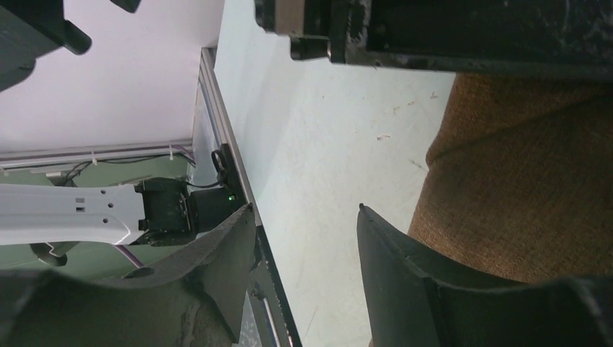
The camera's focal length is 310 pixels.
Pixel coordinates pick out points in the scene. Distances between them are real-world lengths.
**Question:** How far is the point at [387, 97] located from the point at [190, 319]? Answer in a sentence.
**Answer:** The segment joining the point at [387, 97] and the point at [190, 319] has a length of 0.158 metres.

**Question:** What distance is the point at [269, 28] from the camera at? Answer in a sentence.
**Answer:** The image puts the point at [269, 28] at a depth of 0.070 metres.

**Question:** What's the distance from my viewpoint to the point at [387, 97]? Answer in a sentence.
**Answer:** The distance between the lens and the point at [387, 97] is 0.185 metres.

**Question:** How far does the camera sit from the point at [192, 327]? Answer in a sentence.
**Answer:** The point at [192, 327] sits 0.068 metres from the camera.

